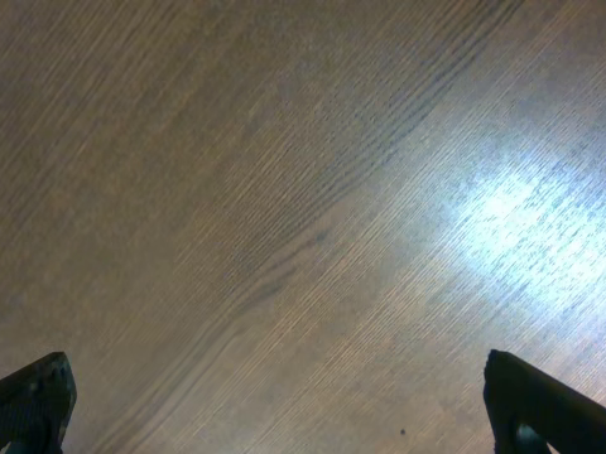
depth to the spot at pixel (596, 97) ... 31.0 centimeters
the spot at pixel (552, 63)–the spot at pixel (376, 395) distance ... 28.1 centimeters
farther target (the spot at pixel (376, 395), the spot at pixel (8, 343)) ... the spot at pixel (376, 395)
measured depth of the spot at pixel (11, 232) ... 26.9 centimeters
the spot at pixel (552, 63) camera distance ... 30.0 centimeters
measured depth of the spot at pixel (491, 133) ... 30.4 centimeters
